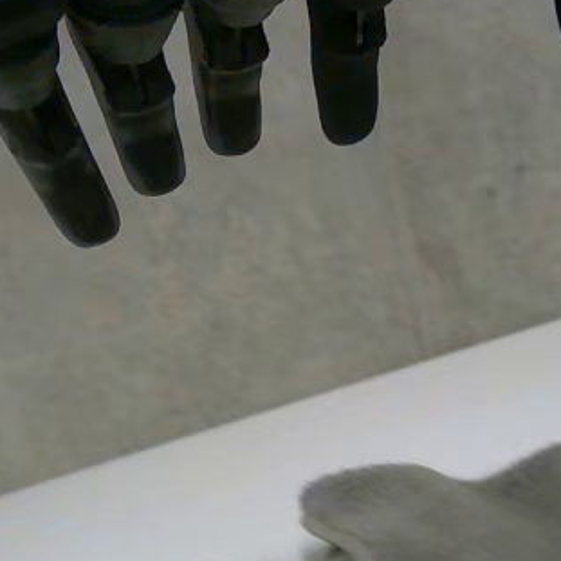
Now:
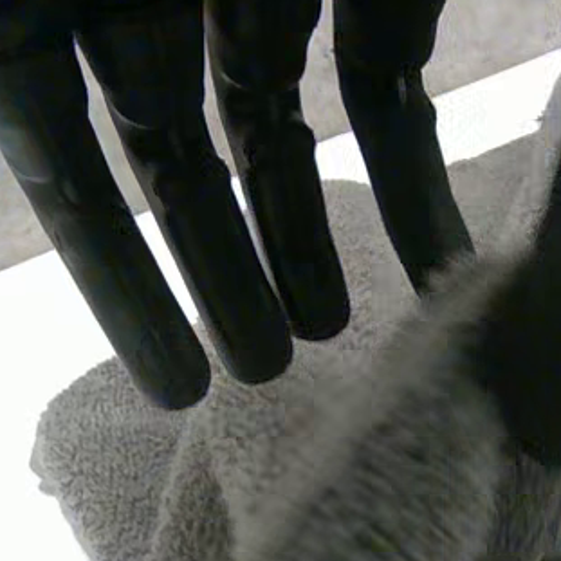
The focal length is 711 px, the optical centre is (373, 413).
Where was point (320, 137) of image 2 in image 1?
out of view
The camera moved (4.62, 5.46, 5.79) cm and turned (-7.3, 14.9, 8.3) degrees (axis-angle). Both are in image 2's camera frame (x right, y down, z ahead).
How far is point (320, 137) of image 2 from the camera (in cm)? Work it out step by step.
In image 1: out of view, so can't triangulate
Estimated depth ≈ 73.4 cm
